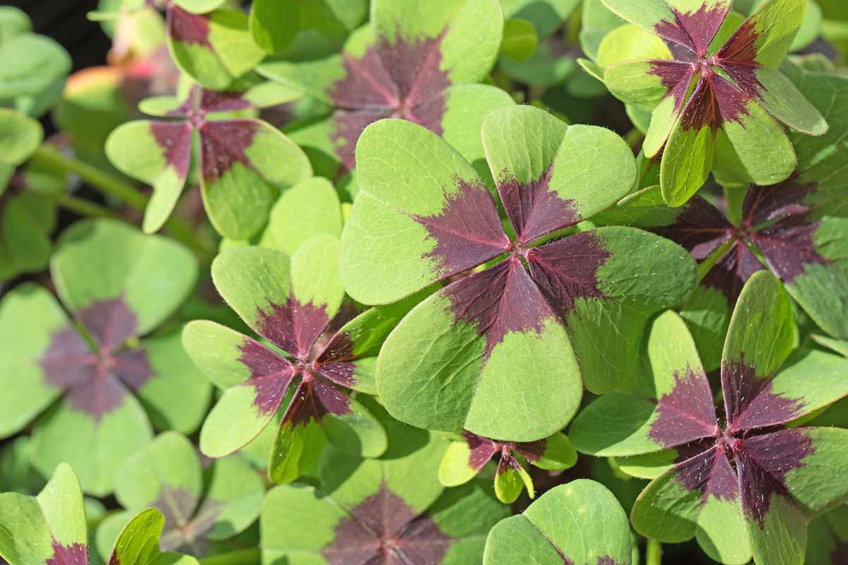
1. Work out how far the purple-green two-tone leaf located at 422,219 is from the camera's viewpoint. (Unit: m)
~0.221m
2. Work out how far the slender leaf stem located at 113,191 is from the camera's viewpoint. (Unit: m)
~0.343m
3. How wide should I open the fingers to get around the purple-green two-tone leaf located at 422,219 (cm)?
~3.1cm
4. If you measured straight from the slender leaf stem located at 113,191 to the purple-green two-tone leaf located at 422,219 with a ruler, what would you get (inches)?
~5.9in
